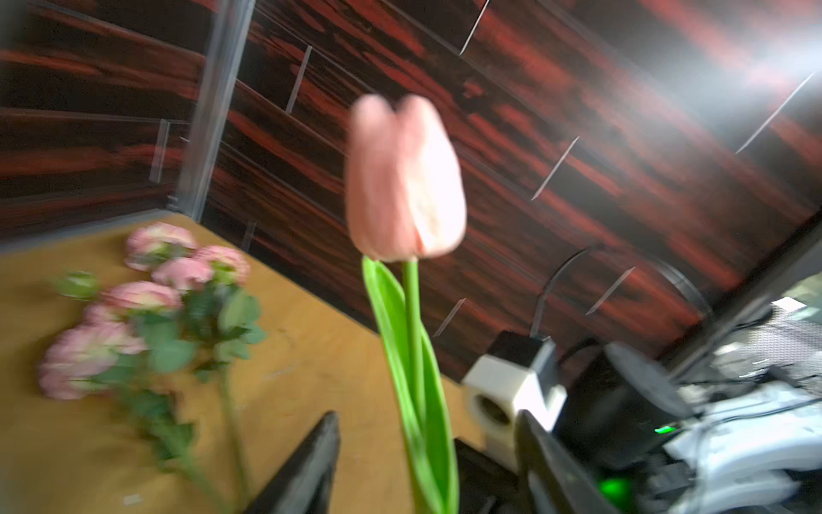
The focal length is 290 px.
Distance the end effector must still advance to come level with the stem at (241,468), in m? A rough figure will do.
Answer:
0.12 m
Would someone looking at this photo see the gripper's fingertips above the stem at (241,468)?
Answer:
yes
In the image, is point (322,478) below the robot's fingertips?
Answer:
yes
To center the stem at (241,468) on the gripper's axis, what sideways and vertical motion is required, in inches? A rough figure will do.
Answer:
8 in to the left and 9 in down
